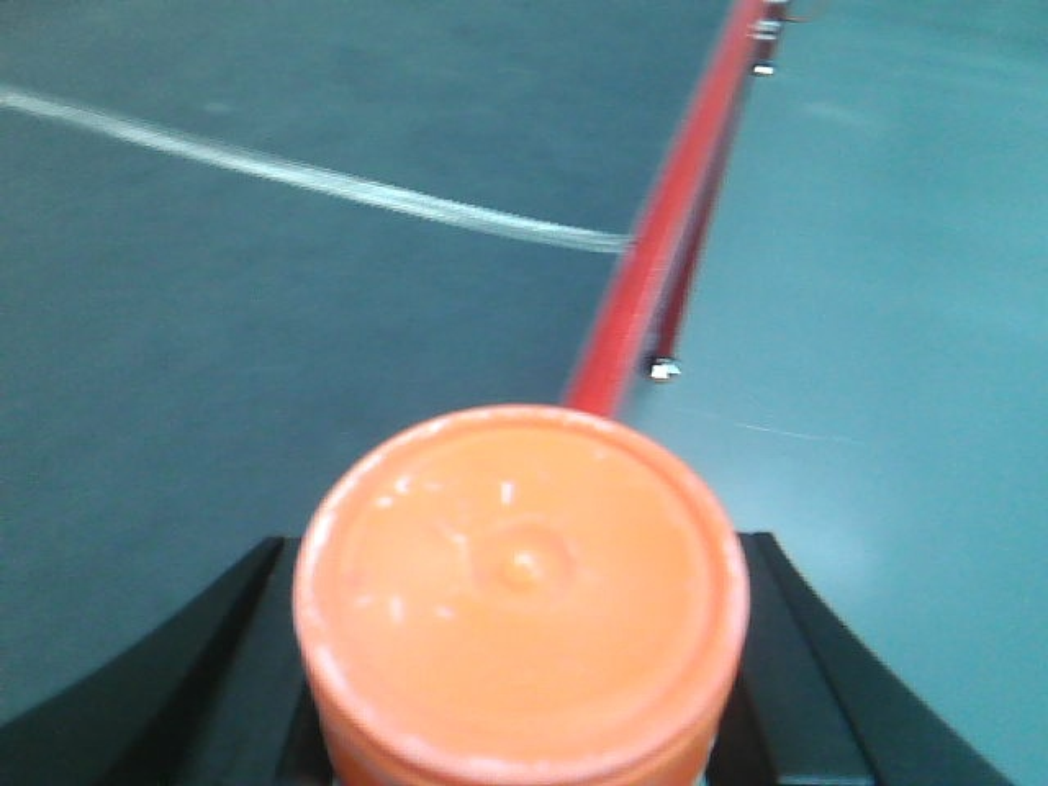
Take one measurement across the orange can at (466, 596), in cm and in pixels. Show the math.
Actual size ≈ 4.9 cm
Endpoints: (295, 596), (747, 596)
Apparent size = 747 − 295 = 452 px
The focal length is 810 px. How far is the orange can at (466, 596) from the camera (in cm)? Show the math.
Depth = focal length × actual size ÷ apparent size = 810 × 4.9 ÷ 452 = 8.8 cm
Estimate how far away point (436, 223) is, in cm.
70.6
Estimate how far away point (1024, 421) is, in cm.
160.8
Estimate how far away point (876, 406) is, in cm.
163.9
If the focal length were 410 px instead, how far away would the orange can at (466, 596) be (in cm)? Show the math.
Depth = focal length × actual size ÷ apparent size = 410 × 4.9 ÷ 452 = 4.4 cm
